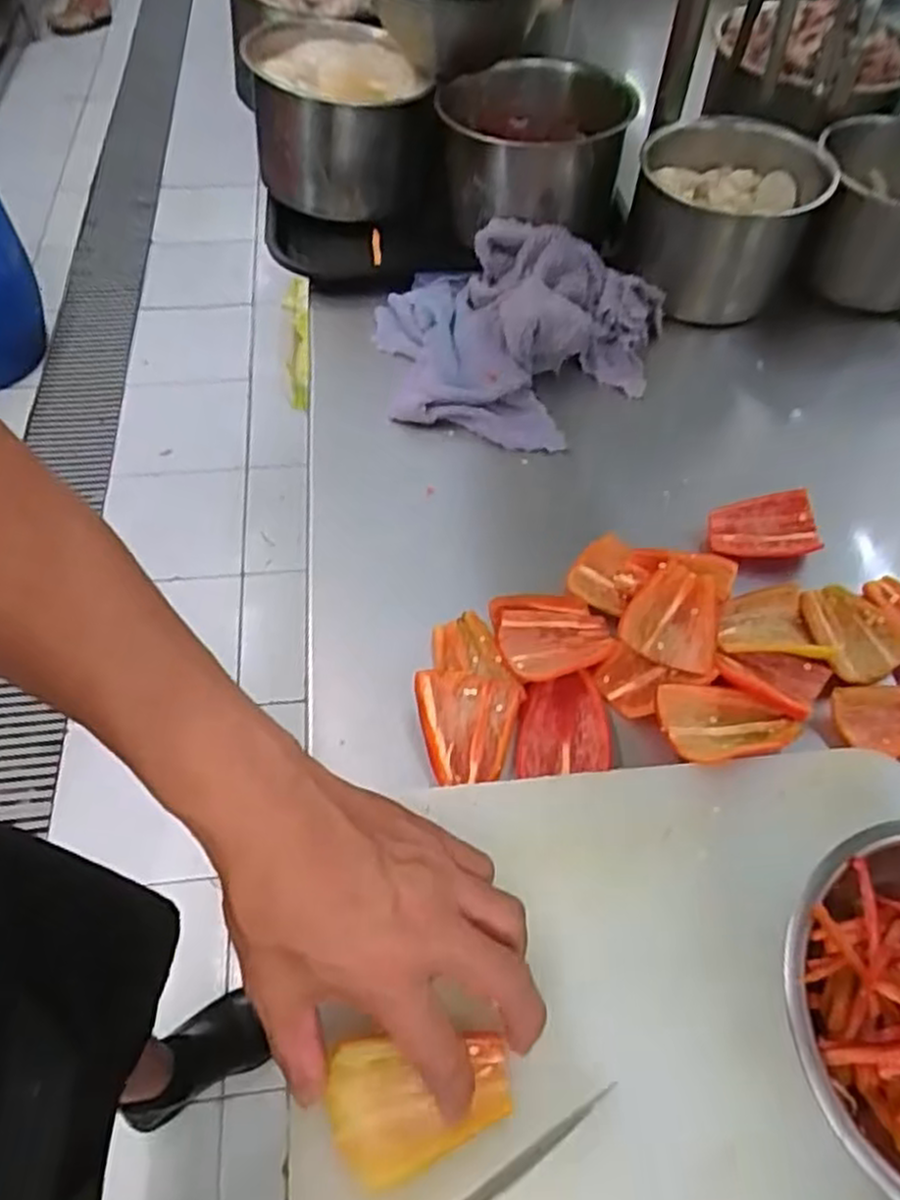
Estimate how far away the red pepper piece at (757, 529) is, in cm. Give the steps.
Edge pixels: (705, 541), (815, 520)
Physical size ~ 7.8 cm
Size in the image = sqrt((815 - 705)**2 + (541 - 520)**2) = 112 px
Focal length ~ 760 px
Depth = focal length * physical size / size in the image = 760 * 7.8 / 112 = 52.9 cm
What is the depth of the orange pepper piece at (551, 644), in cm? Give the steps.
Edge pixels: (495, 637), (614, 638)
Physical size ~ 7.4 cm
Size in the image = sqrt((614 - 495)**2 + (638 - 637)**2) = 119 px
Depth = focal length * physical size / size in the image = 760 * 7.4 / 119 = 47.3 cm
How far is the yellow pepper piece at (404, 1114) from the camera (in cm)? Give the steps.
Edge pixels: (326, 1110), (511, 1110)
Physical size ~ 7.9 cm
Size in the image = 511 - 326 = 185 px
Depth = focal length * physical size / size in the image = 760 * 7.9 / 185 = 32.5 cm
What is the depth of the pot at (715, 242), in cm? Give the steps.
Edge pixels: (633, 196), (833, 195)
Physical size ~ 17.4 cm
Size in the image = sqrt((833 - 633)**2 + (196 - 195)**2) = 200 px
Depth = focal length * physical size / size in the image = 760 * 17.4 / 200 = 66.1 cm
